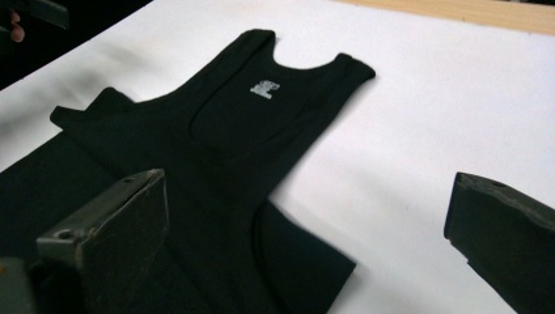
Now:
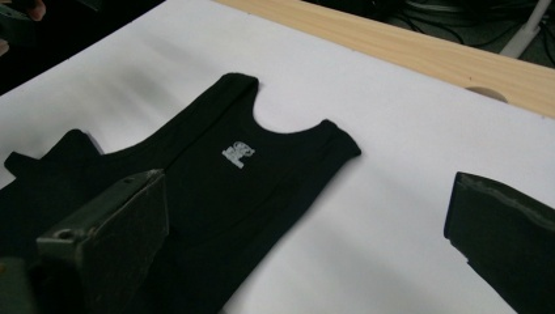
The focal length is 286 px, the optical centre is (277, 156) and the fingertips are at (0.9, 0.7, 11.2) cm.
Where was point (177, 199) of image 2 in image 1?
[215, 127]
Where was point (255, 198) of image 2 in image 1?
[286, 117]
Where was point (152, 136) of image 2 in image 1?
[183, 86]
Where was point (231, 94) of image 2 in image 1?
[251, 46]
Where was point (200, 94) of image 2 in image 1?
[223, 50]
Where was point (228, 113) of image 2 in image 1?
[251, 60]
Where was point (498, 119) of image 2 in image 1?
[489, 39]
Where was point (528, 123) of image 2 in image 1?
[516, 39]
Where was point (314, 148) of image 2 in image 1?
[333, 77]
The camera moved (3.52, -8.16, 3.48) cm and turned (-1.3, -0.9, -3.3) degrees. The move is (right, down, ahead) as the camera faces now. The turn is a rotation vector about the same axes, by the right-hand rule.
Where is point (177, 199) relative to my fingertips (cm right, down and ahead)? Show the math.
In image 1: (215, 127)
Lens distortion: small
Corrected for the turn = (215, 127) rotated by (1.3, 0.9, 3.3) degrees = (221, 117)
Parallax in y = 117 - 199 = -82 px
Pixels from centre = 117 - 156 = -39 px
Depth = (focal length * move down - pixels from centre * move ahead) / parallax = (286 * (-8.16) - (-39) * 3.48) / (-82) = (-2333.76 - (-135.72)) / (-82) = -2198.04 / (-82) = 26.8 cm
Right of the camera = (x - centre x) * depth / focal length = (177 - 277) * 26.8 / 286 = -9.4 cm
Down from the camera = (y - centre y) * depth / focal length = (199 - 156) * 26.8 / 286 = 4.0 cm
Offset = (right, down, depth) - fingertips = (-9.4, 4.0, 26.8) - (0.9, 0.7, 11.2) = (-10.3, 3.3, 15.6) cm
If I closed now, would that point be between the fingertips? no
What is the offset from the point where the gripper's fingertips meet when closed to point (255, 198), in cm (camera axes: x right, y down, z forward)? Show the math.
In image 1: (286, 117)
Lens distortion: small
Corrected for the turn = (286, 117) rotated by (1.3, 0.9, 3.3) degrees = (293, 111)
Parallax in y = 111 - 198 = -87 px
Pixels from centre = 111 - 156 = -45 px
Depth = (focal length * move down - pixels from centre * move ahead) / parallax = (286 * (-8.16) - (-45) * 3.48) / (-87) = (-2333.76 - (-156.6)) / (-87) = -2177.16 / (-87) = 25.0 cm
Right of the camera = (x - centre x) * depth / focal length = (255 - 277) * 25.0 / 286 = -1.9 cm
Down from the camera = (y - centre y) * depth / focal length = (198 - 156) * 25.0 / 286 = 3.7 cm
Offset = (right, down, depth) - fingertips = (-1.9, 3.7, 25.0) - (0.9, 0.7, 11.2) = (-2.8, 3.0, 13.8) cm
If I closed now, would that point be between the fingertips? no
